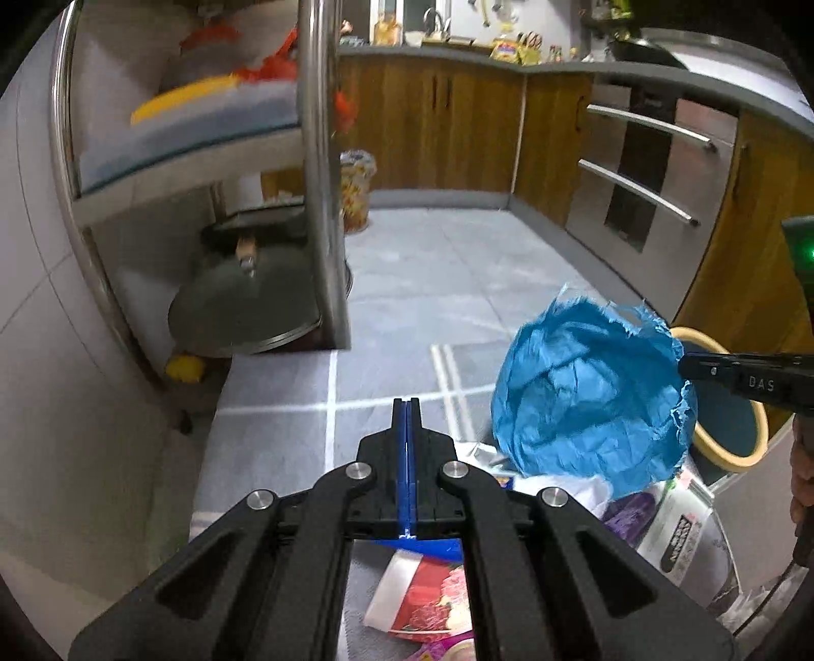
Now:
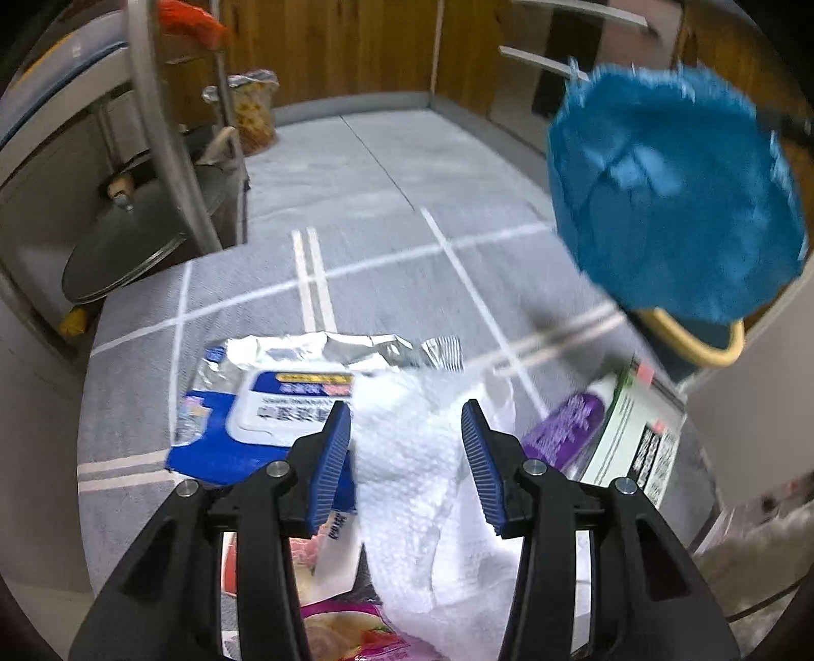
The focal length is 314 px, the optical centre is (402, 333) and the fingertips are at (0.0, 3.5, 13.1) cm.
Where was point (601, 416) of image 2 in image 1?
[653, 508]
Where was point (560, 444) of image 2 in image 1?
[628, 526]
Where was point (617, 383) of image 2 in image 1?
[665, 484]
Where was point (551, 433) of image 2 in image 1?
[623, 519]
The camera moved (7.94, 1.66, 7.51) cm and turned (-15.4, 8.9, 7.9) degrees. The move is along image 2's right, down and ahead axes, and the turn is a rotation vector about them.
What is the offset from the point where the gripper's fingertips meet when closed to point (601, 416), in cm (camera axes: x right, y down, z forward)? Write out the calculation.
Same point in image 1: (653, 508)
Lens distortion: too large to triangulate
Estimated depth ≈ 16.6 cm
Right of the camera ≈ 12.6 cm
Down from the camera ≈ 5.3 cm
Offset = (right, down, depth) - fingertips = (12.6, 5.3, 16.6) - (0.0, 3.5, 13.1) = (12.6, 1.8, 3.5) cm
Between the fingers? no
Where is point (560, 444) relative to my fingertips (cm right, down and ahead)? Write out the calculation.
Same point in image 1: (628, 526)
Lens distortion: too large to triangulate
Estimated depth ≈ 14.5 cm
Right of the camera ≈ 8.5 cm
Down from the camera ≈ 6.0 cm
Offset = (right, down, depth) - fingertips = (8.5, 6.0, 14.5) - (0.0, 3.5, 13.1) = (8.5, 2.5, 1.4) cm
Between the fingers? no
